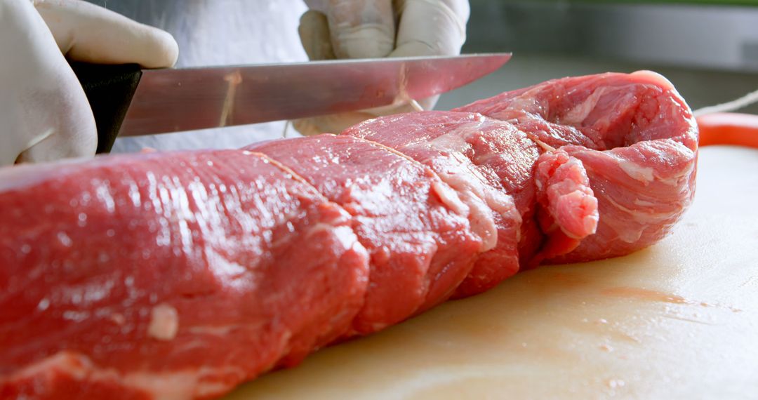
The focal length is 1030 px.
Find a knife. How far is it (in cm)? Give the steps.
Pixel: (262, 89)
Edge pixels: (92, 104), (508, 59)
Size in the image = √((508 - 92)² + (104 - 59)²) = 418 px
Actual size ≈ 20.2 cm
Distance from the camera = focal length × actual size / size in the image = 1030 × 20.2 / 418 = 49.8 cm
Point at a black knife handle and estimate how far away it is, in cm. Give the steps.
Pixel: (107, 96)
Edge pixels: (107, 65), (109, 151)
Size in the image = √((109 - 107)² + (151 - 65)²) = 86 px
Actual size ≈ 3.8 cm
Distance from the camera = focal length × actual size / size in the image = 1030 × 3.8 / 86 = 45.5 cm
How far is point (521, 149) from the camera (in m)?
0.41
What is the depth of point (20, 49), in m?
0.41
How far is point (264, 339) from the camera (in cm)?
33.0
